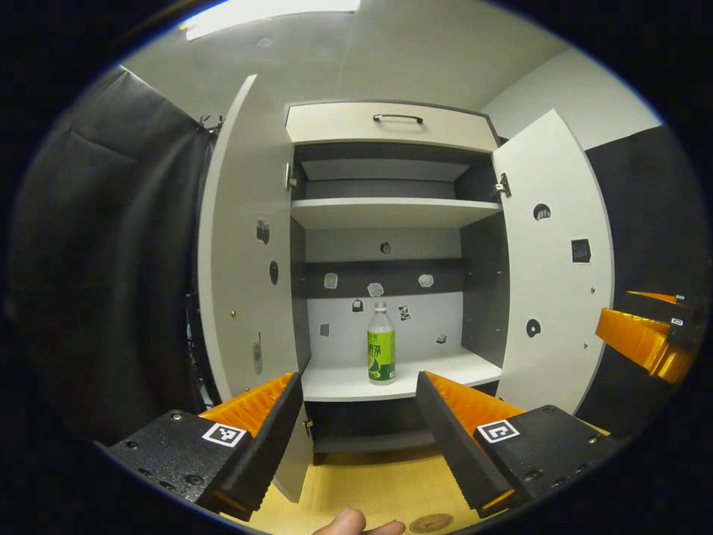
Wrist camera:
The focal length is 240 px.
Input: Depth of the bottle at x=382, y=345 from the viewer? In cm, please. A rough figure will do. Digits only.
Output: 47
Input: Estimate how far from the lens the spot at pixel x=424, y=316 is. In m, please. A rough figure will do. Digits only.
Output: 0.68
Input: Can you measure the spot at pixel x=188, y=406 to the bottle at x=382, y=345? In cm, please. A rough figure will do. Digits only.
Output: 76
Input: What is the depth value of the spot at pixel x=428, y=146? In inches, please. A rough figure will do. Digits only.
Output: 18
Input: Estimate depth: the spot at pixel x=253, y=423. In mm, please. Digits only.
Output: 82
